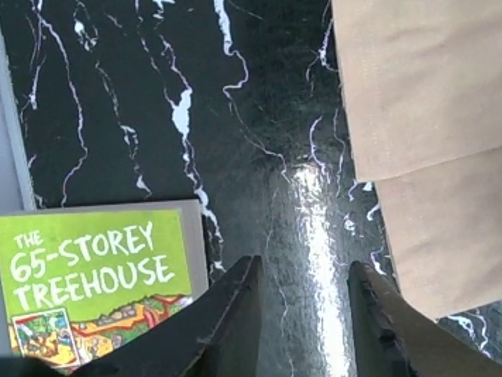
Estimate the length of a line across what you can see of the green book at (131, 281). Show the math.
True span ≈ 13.1 cm
Opposite edges: (3, 296), (206, 273)
Apparent span = √((206 − 3)² + (296 − 273)²) = 204 px
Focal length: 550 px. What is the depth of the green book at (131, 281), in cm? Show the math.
Depth = focal length × true span / apparent span = 550 × 13.1 / 204 = 35.3 cm
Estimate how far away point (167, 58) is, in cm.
33.8
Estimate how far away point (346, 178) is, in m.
0.335
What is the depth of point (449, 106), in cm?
32.1
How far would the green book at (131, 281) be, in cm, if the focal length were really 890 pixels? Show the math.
Depth = focal length × true span / apparent span = 890 × 13.1 / 204 = 57.2 cm
